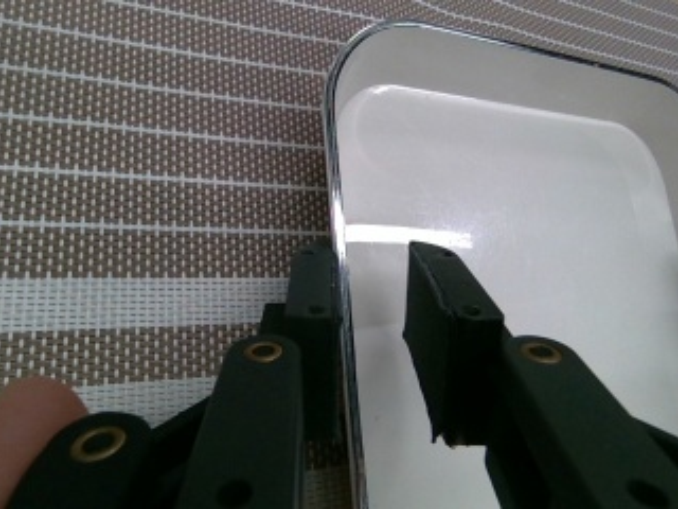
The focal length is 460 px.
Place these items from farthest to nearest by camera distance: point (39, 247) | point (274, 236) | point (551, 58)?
1. point (551, 58)
2. point (274, 236)
3. point (39, 247)

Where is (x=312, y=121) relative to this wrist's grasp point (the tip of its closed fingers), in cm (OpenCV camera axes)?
(-1.6, -4.4, 1.7)

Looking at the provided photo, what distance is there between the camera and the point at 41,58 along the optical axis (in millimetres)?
107

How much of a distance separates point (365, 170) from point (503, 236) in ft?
0.158

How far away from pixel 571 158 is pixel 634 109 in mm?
36

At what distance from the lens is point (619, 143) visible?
7.08 inches

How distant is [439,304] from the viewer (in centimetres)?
7.5

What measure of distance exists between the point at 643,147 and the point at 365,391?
0.160 meters

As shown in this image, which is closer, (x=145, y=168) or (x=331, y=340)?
(x=331, y=340)

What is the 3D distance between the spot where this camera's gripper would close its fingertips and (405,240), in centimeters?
1.5

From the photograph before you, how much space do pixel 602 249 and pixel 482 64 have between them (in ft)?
0.256

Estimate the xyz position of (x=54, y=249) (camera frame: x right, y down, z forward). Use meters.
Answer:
(-0.061, -0.001, 0.096)

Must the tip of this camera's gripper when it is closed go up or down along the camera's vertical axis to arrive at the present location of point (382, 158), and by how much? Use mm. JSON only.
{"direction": "up", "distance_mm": 33}

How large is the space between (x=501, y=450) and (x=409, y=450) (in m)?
0.040

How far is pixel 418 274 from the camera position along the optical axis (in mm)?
87

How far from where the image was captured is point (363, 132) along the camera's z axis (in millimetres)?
127

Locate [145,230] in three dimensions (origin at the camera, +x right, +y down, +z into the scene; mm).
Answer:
(-45, -6, 105)

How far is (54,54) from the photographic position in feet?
0.355

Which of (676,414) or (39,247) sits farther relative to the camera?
(676,414)

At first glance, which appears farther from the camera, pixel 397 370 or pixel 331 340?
pixel 397 370

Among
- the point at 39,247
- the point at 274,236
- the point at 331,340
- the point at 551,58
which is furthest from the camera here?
the point at 551,58

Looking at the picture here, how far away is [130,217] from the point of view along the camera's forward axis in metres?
0.105

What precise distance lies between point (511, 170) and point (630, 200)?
0.193 feet

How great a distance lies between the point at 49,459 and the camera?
0.050 meters

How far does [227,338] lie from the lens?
0.105 metres

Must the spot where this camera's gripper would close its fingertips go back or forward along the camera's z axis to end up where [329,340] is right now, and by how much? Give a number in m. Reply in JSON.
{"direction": "back", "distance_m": 0.043}

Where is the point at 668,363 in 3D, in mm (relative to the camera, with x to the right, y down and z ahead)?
(115, 38, 160)
